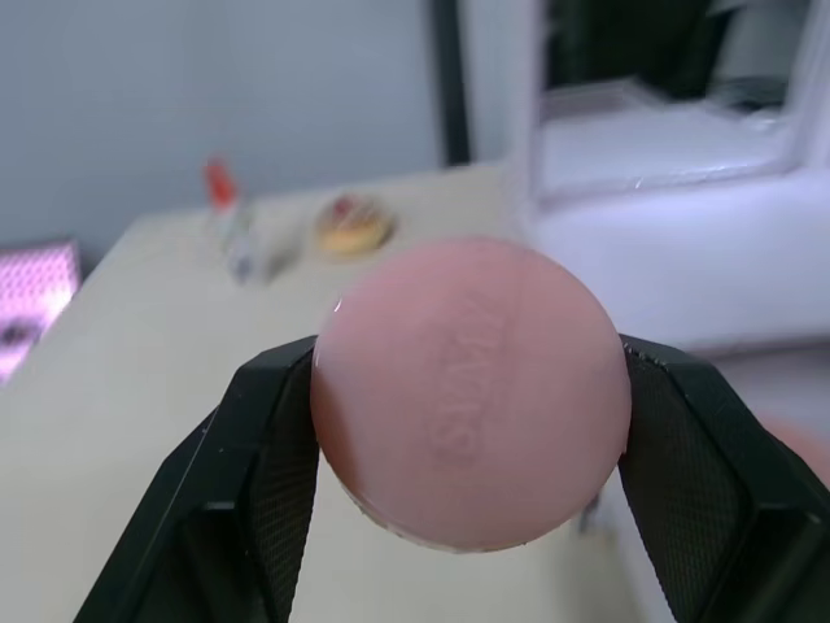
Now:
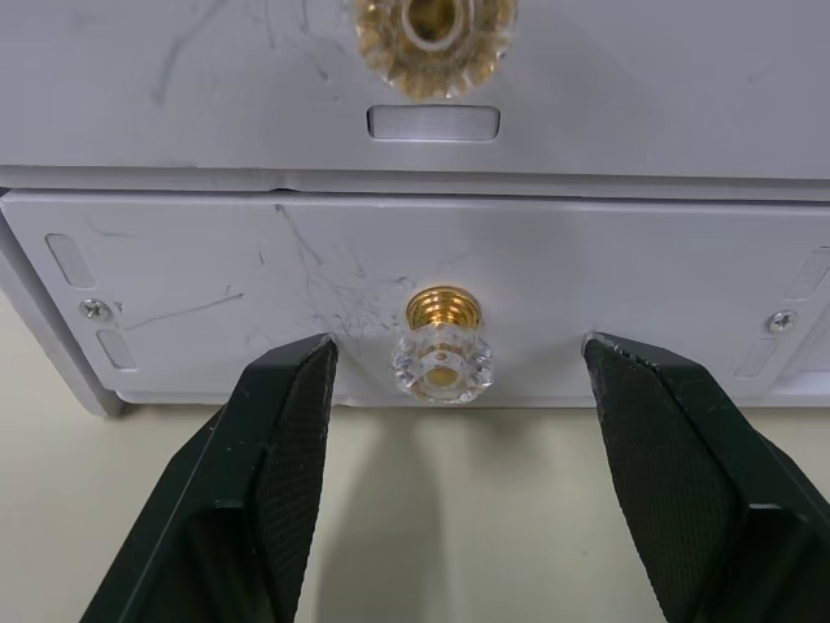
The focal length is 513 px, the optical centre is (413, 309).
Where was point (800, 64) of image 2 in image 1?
out of view
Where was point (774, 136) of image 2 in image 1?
out of view
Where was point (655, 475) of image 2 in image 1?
on the gripper
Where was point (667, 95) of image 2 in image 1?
out of view
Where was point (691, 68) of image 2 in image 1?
out of view
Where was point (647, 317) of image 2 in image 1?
out of view
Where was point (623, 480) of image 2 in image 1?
on the gripper
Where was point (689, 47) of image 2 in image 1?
out of view
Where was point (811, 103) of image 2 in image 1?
out of view
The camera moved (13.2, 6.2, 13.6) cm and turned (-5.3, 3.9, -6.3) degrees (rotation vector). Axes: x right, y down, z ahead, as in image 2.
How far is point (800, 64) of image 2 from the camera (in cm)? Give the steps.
Match in image 1: out of view, so can't triangulate
Depth ~ 7.1 cm
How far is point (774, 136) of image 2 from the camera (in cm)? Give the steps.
Match in image 1: out of view, so can't triangulate
Depth ~ 7.7 cm
